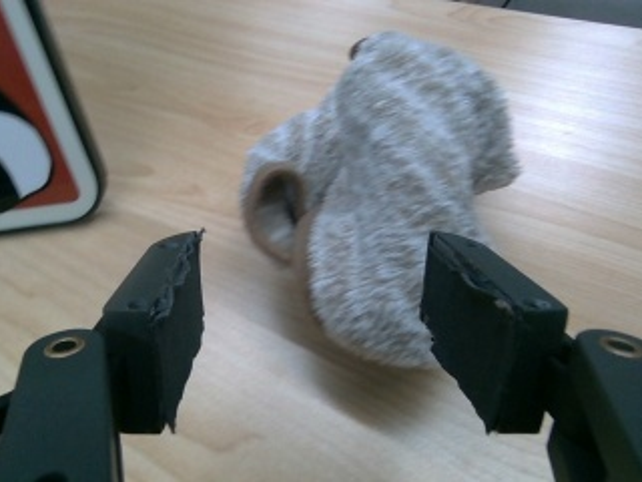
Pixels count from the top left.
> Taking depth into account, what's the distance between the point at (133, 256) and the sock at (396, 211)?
5.7 inches
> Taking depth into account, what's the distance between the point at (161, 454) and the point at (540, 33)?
13.6 inches
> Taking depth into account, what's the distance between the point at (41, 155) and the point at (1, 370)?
4.2 inches
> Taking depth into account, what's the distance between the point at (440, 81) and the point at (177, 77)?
8.7 inches
